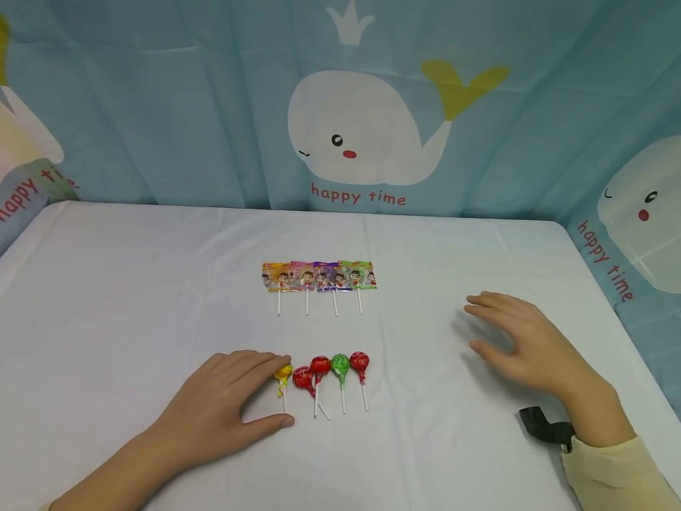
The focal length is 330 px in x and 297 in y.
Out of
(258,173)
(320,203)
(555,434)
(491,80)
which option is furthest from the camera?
(320,203)

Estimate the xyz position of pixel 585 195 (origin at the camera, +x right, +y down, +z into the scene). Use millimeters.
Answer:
(476, -130, 608)

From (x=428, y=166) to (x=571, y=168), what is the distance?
283 mm

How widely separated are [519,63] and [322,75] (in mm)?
258

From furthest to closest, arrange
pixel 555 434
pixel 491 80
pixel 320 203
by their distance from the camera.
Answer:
pixel 320 203
pixel 491 80
pixel 555 434

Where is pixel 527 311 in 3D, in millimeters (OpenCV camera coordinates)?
(249, 83, 420)

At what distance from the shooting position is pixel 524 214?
0.71m

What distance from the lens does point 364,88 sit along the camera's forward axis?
1.480 ft

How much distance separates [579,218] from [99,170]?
0.88m

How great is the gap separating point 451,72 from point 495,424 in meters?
0.51

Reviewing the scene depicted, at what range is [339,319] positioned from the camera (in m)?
0.51

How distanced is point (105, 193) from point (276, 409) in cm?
52.0

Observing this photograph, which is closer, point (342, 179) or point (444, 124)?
point (444, 124)

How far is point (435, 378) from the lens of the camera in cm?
45.3

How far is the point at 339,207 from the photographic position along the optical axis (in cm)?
64.9

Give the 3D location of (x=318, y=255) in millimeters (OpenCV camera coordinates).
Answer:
(-37, 1, 585)

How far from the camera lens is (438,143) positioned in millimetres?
512

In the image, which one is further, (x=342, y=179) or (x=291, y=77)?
(x=342, y=179)

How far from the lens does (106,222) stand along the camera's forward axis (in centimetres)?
61.5

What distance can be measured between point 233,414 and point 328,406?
11.9 cm

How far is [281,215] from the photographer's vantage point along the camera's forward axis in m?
0.65

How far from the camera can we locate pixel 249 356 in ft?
1.39

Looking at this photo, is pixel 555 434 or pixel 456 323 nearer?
pixel 555 434
